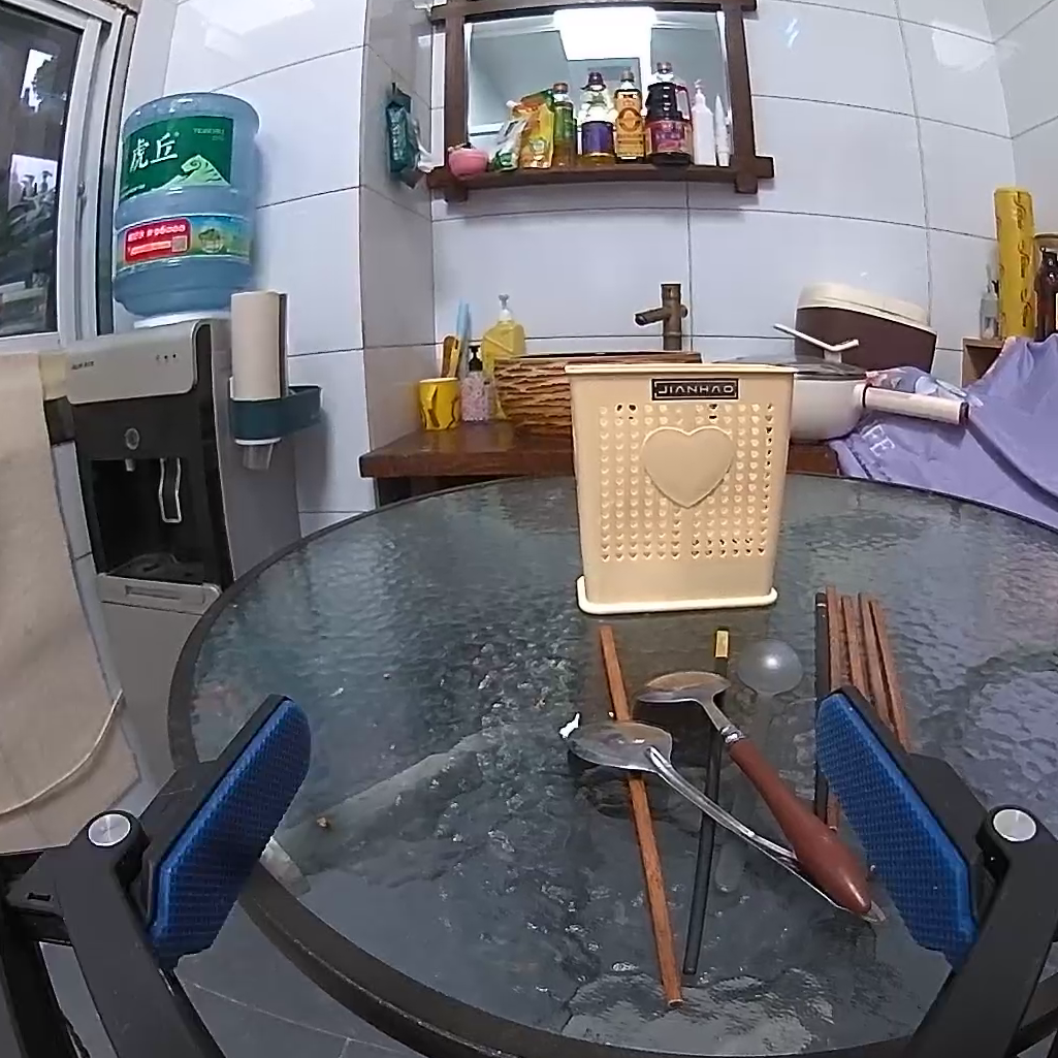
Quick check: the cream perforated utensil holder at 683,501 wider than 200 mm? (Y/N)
N.
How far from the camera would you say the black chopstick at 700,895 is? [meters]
0.184
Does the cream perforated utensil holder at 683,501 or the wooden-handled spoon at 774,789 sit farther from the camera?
cream perforated utensil holder
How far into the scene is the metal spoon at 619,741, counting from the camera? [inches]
10.0
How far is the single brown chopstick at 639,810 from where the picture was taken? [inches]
8.7
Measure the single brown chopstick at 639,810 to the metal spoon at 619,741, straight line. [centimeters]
3.6
